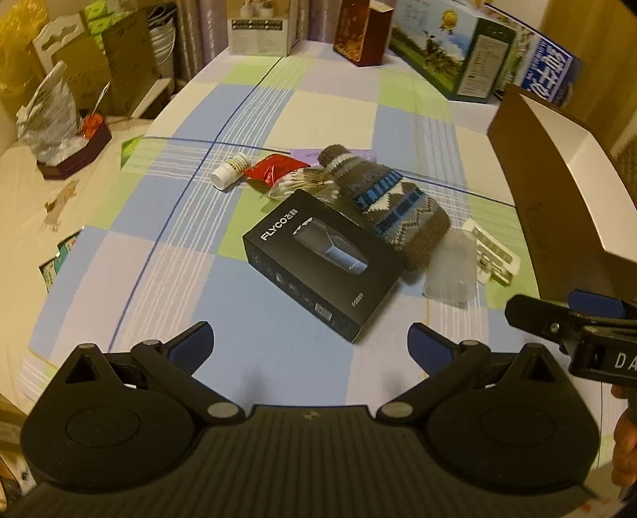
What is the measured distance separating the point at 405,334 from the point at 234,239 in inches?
7.63

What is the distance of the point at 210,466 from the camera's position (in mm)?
43

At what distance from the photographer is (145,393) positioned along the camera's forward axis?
6.0 centimetres

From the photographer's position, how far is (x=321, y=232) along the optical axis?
0.26 m

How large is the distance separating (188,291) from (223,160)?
0.609ft

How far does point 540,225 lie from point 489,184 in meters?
0.11

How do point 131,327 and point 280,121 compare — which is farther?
point 280,121

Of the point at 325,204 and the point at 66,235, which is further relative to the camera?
the point at 66,235

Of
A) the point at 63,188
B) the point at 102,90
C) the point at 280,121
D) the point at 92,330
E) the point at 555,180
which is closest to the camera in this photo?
the point at 92,330

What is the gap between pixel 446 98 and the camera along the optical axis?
51.0cm

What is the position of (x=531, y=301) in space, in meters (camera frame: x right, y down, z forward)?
(0.118, 0.024, 0.127)

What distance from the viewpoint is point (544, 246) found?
297 mm

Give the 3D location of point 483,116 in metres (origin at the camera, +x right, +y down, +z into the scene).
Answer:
(0.356, -0.290, 0.495)

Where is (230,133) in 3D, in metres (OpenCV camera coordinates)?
(-0.117, -0.178, 0.393)

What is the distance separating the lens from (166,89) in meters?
1.10

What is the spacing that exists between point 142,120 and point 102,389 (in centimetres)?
104.1

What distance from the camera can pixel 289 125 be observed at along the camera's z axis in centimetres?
41.0

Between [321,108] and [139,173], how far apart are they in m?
0.29

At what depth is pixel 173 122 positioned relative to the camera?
0.40 m

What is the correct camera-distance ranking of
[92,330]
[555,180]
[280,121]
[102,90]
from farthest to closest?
[102,90]
[280,121]
[555,180]
[92,330]

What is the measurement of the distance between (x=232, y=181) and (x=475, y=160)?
37.0cm

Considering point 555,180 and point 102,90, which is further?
point 102,90

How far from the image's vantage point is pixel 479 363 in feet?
0.26
